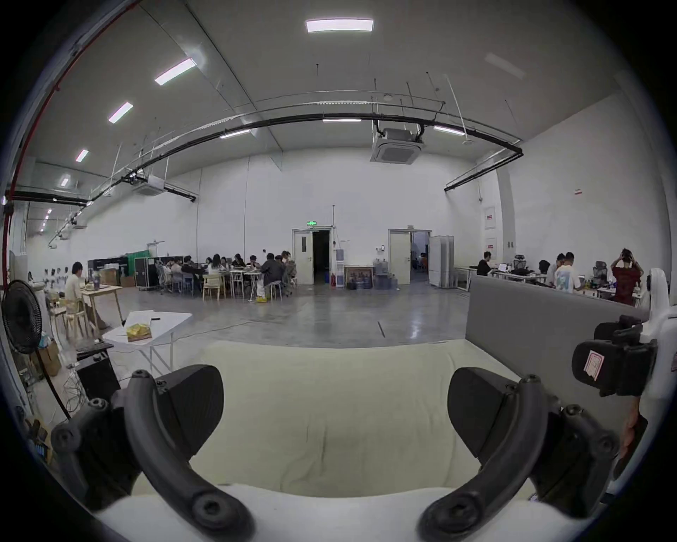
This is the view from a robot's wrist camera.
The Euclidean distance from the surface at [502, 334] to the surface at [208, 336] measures 11.0 feet.
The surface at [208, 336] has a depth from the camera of 8.1 feet.
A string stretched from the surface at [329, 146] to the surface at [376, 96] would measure 10.7 feet.
